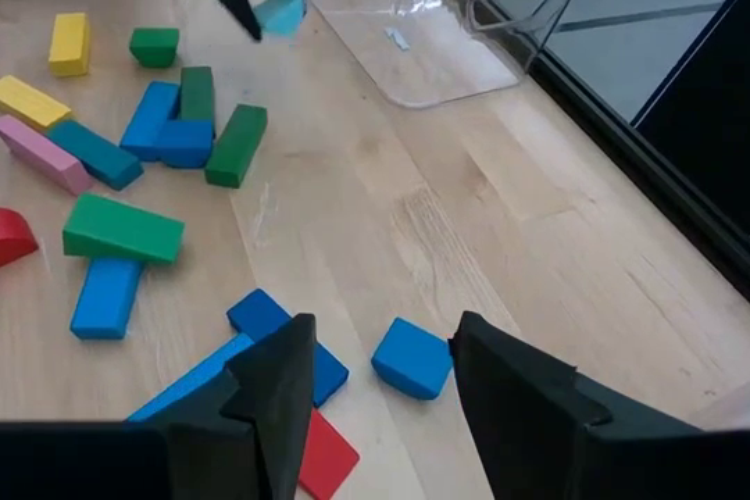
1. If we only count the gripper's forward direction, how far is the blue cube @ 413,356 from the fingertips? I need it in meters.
0.106
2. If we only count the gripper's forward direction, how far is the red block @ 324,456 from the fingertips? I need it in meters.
0.072
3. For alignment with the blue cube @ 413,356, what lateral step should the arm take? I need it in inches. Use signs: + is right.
0.9
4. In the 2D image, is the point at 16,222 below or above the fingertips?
above
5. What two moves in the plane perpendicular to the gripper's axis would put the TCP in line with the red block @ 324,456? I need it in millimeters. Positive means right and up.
(-22, -111)
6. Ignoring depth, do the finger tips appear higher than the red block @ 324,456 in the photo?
yes
